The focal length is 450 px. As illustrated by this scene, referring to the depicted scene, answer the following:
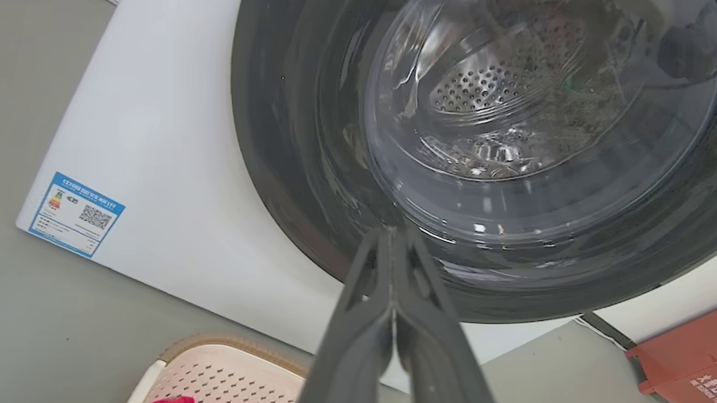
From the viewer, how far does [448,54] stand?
35.5 cm

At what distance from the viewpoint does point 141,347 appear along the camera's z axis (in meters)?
0.518

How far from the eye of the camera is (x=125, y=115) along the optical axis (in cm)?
38.4

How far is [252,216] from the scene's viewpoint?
1.495ft

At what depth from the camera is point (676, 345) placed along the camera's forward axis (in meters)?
1.211

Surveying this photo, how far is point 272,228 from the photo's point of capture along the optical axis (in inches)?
18.38

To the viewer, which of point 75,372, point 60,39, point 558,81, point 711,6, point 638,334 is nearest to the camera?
point 711,6

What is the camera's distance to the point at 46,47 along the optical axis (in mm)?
664

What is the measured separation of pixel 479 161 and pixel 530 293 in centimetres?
15.1

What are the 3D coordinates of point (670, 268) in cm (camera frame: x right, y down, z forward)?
(30.7, 6.7, 41.4)

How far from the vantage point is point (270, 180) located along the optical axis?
39.2cm

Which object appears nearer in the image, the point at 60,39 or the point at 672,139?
the point at 672,139

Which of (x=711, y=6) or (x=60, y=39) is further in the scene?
(x=60, y=39)

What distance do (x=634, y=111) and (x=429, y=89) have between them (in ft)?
0.618

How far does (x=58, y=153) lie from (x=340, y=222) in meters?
0.260

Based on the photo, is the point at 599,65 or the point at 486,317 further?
the point at 486,317

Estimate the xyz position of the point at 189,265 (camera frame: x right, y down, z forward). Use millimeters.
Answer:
(-187, 70, 517)

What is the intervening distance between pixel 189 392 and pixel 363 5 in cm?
40.9

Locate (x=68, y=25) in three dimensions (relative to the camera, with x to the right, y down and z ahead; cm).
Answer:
(-45.3, -27.7, 70.9)

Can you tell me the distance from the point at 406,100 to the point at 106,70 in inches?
9.38

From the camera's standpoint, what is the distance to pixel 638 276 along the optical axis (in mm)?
428

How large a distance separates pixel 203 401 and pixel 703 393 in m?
1.404

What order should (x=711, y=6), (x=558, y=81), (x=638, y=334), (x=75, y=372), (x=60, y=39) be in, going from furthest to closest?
(x=638, y=334), (x=60, y=39), (x=75, y=372), (x=558, y=81), (x=711, y=6)
